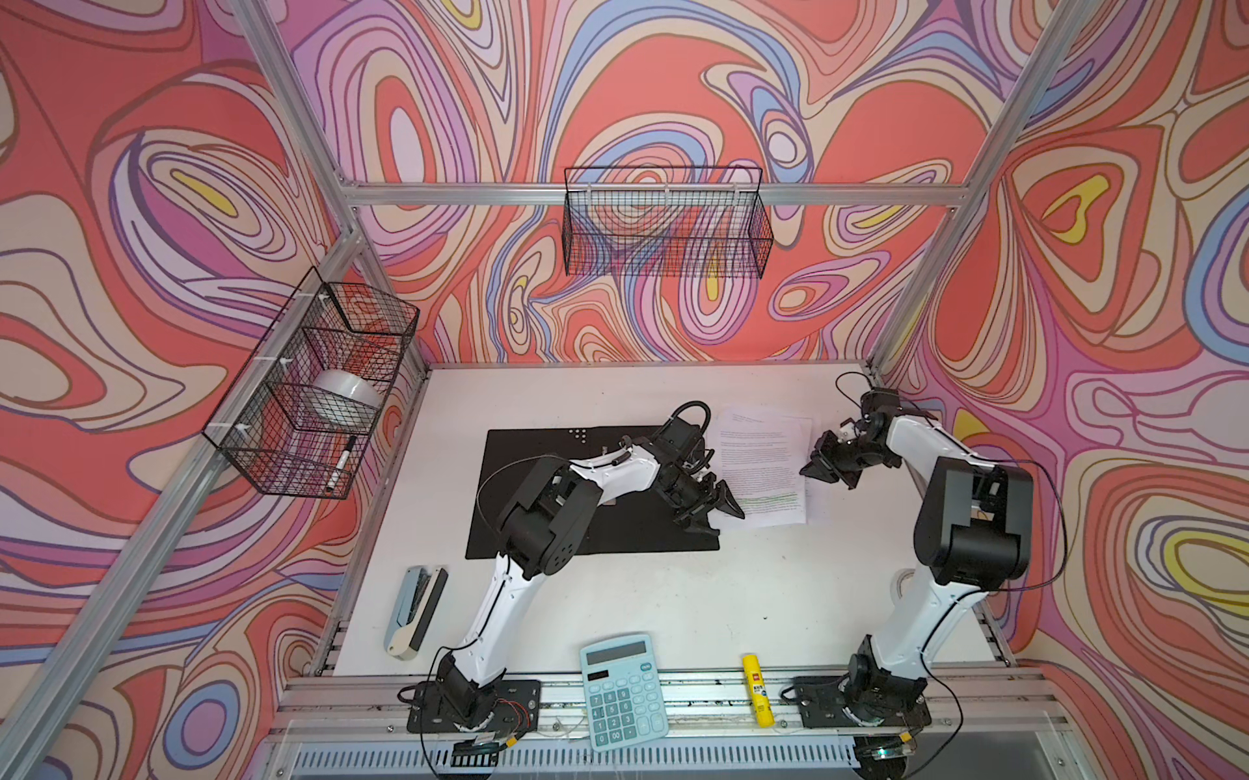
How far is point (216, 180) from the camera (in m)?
0.657
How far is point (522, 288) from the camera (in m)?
1.110
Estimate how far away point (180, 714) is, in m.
0.584
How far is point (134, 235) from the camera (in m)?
0.544
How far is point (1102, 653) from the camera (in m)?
0.676
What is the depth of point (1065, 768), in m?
0.701
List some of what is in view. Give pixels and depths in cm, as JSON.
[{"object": "white tape roll in basket", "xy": [341, 387], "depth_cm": 75.1}, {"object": "yellow glue stick", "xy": [765, 716], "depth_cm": 72.1}, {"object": "teal calculator", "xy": [622, 681], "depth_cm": 75.0}]
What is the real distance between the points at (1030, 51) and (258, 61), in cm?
121.7
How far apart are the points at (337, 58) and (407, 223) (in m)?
0.279
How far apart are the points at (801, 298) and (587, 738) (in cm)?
99.9
